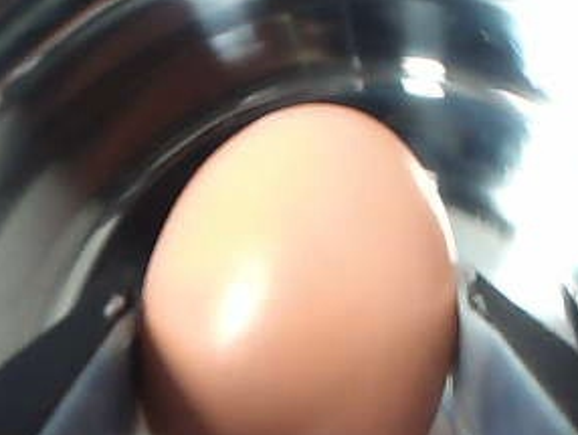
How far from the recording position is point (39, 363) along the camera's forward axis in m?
0.101

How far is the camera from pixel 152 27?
235mm

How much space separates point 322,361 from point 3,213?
6.09 inches

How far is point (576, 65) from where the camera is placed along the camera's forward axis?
20.3cm

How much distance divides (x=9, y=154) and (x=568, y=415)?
0.178 metres

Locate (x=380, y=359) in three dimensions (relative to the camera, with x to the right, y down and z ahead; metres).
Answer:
(0.011, 0.016, 0.108)

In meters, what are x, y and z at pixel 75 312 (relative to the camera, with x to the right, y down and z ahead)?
(-0.026, 0.012, 0.115)

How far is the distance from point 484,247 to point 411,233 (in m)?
0.146

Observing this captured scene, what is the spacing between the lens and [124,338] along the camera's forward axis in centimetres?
11.3

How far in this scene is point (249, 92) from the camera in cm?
25.6

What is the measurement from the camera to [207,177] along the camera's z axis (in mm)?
123

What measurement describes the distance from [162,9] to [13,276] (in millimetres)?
80

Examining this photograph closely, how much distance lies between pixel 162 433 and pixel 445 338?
0.037m

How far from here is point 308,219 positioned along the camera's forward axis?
4.40 inches

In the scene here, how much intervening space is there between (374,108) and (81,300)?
0.318 ft

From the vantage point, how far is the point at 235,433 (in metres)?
0.107

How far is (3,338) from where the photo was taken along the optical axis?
0.788ft

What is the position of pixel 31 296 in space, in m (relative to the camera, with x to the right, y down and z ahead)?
(-0.068, 0.021, 0.247)
